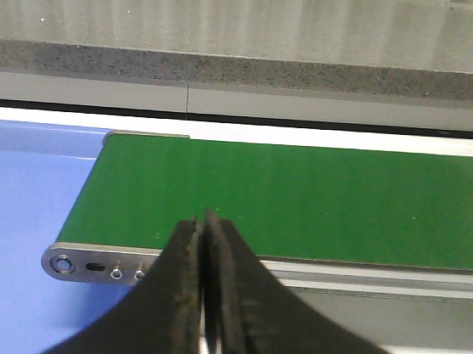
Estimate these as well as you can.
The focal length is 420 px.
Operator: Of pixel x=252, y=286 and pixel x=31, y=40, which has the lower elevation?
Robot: Pixel x=31, y=40
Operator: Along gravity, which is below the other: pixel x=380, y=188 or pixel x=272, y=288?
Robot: Pixel x=380, y=188
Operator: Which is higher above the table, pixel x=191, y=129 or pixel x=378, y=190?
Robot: Pixel x=378, y=190
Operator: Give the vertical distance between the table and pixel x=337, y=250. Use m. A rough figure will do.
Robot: Approximately 0.07 m
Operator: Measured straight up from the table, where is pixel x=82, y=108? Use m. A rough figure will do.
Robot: Approximately 0.00 m
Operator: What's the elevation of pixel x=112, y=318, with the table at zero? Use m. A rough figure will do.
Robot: Approximately 0.20 m
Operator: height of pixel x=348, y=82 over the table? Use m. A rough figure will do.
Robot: Approximately 0.06 m
